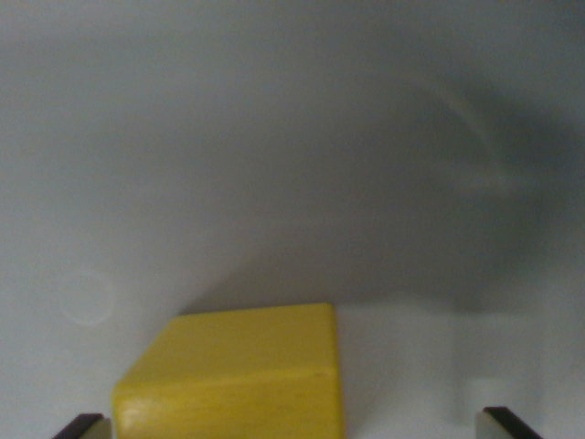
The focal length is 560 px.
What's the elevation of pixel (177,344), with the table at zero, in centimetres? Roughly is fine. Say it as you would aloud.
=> Two centimetres.
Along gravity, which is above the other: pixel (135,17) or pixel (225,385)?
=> Pixel (225,385).
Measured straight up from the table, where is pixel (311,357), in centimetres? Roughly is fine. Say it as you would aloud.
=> Four centimetres.
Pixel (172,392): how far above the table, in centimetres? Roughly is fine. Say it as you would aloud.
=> Four centimetres.
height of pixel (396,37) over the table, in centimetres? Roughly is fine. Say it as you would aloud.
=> Zero centimetres.
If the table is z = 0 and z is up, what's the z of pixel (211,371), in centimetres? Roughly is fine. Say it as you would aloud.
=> Four centimetres.
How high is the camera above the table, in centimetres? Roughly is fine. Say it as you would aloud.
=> Fourteen centimetres.
